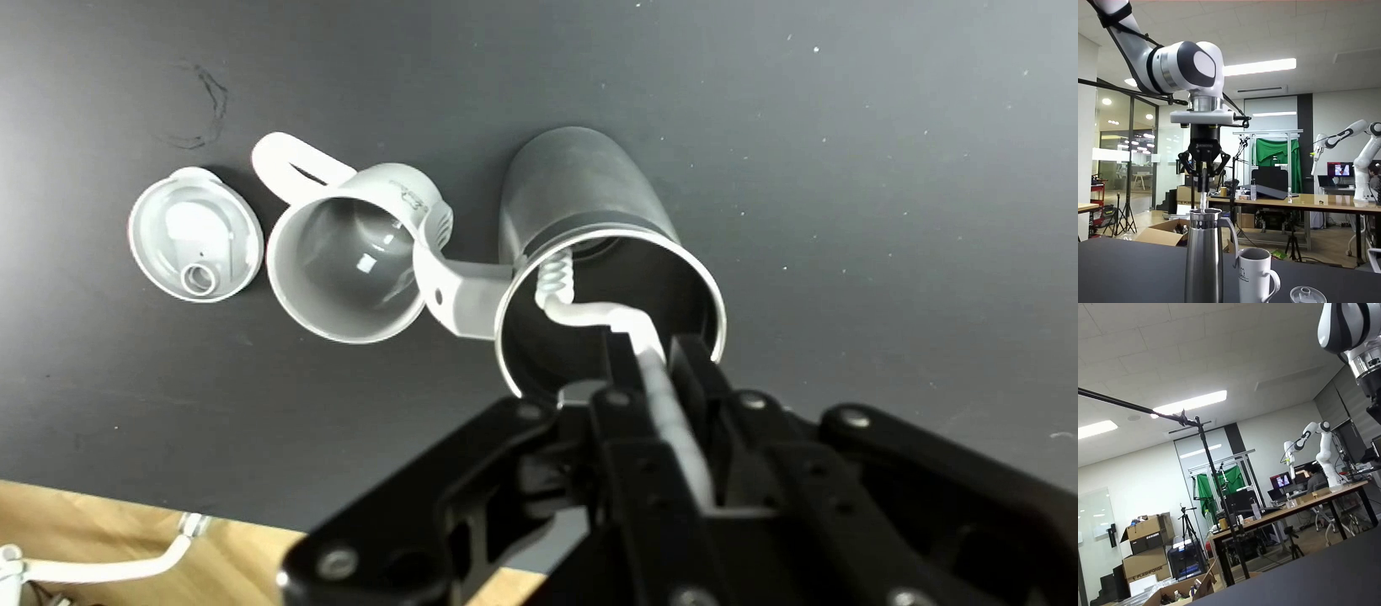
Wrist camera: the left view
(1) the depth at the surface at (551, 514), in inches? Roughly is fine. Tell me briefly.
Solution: Close to 5 inches.
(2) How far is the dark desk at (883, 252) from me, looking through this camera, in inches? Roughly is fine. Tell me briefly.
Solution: Looks like 18 inches.
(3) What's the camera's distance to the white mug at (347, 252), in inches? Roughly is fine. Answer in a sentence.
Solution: The depth is 15 inches.
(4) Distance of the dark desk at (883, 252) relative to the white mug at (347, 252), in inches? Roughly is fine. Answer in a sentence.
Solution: It comes to 15 inches.
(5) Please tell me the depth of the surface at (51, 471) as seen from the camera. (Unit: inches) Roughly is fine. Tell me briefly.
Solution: Estimated at 20 inches.
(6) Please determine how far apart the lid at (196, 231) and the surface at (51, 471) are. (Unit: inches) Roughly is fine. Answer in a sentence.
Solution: I'd say 11 inches.
